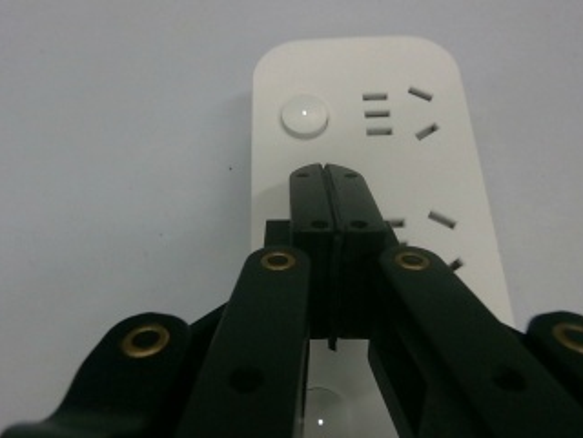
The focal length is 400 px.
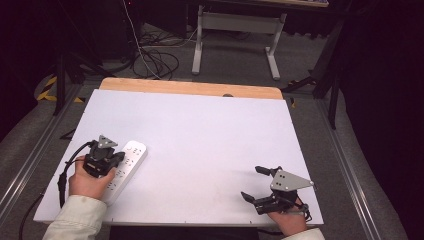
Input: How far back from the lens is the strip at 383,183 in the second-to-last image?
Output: 4.6 inches
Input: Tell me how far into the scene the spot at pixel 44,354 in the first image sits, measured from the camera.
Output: 5.3 inches
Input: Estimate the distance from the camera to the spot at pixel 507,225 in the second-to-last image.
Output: 5.6 inches
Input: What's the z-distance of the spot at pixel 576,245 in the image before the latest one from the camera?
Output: 5.5 inches
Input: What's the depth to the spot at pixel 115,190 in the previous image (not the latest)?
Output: 6.1 inches
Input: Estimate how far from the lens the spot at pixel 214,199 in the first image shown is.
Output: 6.0 inches
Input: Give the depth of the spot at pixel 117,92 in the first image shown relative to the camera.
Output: 6.8 inches
